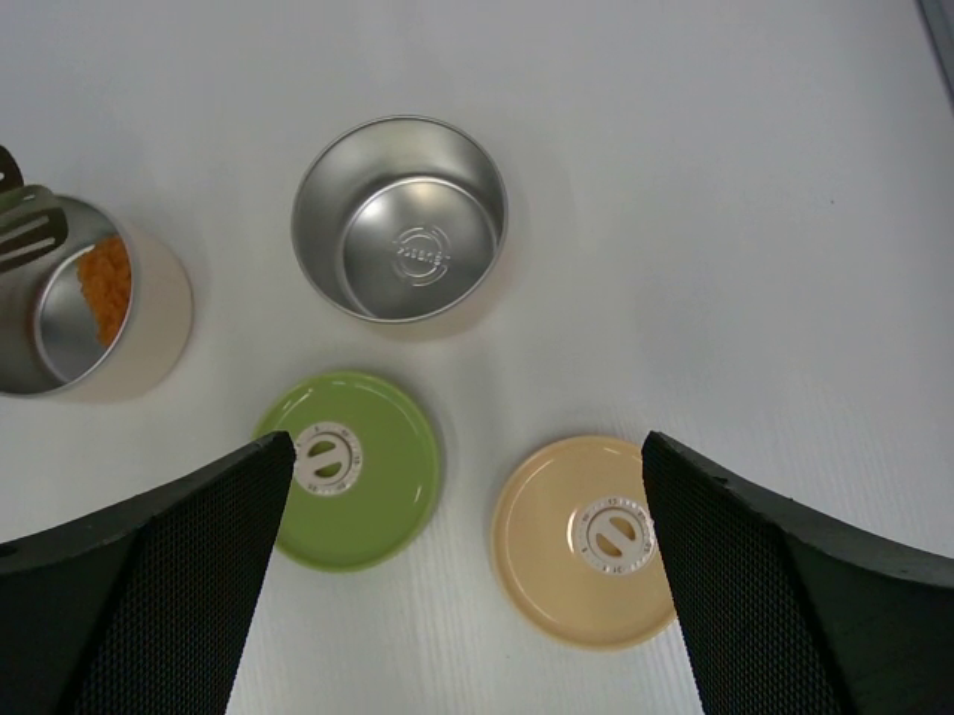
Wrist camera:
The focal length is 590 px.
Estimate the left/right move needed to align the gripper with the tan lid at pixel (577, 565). Roughly 5.9 centimetres right.
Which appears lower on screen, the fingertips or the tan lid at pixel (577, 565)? The tan lid at pixel (577, 565) is lower in the picture.
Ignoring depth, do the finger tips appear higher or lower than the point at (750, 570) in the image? The finger tips are higher in the image.
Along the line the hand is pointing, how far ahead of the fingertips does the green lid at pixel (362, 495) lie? Approx. 7.7 centimetres.
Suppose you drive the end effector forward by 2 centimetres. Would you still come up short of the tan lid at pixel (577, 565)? yes
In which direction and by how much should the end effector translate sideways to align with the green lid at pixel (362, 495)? 6.2 centimetres left or so.
